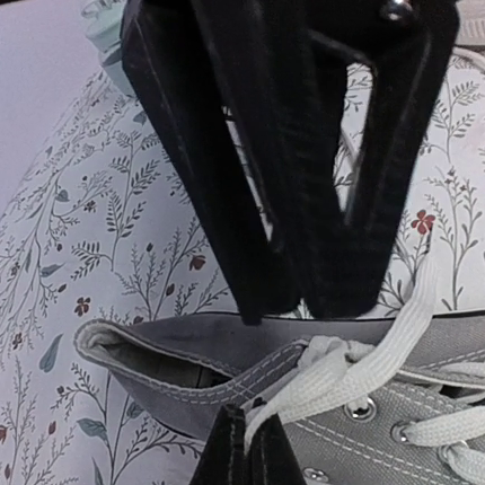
Is it correct to say that the grey shoe sits farther from the camera than the bottle at pixel (100, 9)?
Answer: no
Would a left-to-right scan of this photo reach the bottle at pixel (100, 9) before the grey shoe?
Answer: yes
Loading items starting from the right side of the image, is the bottle at pixel (100, 9) loaded before or after the grey shoe?
Answer: after
Rebuilding this photo as paper cutout layers, should the grey shoe be placed behind the bottle at pixel (100, 9)?
Answer: no
When handing tools across in bottom-to-top image order, which of the grey shoe or the bottle at pixel (100, 9) passes over last?
Answer: the bottle
